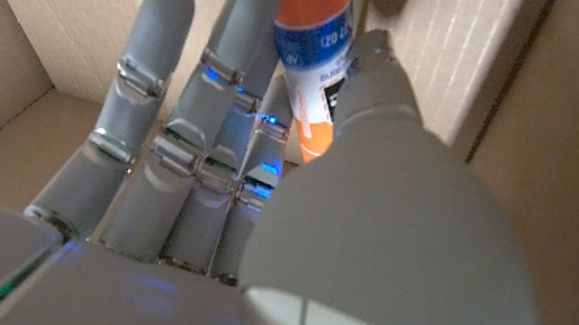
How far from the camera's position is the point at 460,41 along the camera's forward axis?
14.4 centimetres

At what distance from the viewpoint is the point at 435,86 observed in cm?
15.8

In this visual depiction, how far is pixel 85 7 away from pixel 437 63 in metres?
0.19

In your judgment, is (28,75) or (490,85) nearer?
(490,85)

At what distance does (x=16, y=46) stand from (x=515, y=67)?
0.996 ft

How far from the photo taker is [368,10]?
14.8 centimetres

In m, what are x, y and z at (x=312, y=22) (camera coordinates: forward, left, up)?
(0.109, -0.006, 0.039)

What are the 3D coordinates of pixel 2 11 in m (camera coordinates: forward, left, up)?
(0.224, 0.203, 0.099)

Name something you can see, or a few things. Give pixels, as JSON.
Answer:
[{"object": "glue stick", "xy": [307, 19]}]

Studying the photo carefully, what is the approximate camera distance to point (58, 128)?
239mm

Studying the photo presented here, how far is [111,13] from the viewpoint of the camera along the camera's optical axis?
7.66 inches

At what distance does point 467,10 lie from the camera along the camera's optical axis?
13.7cm

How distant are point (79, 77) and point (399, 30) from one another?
0.22 m

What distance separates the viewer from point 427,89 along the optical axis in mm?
161

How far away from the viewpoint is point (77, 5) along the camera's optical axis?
200 mm

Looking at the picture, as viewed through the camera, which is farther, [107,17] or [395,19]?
[107,17]
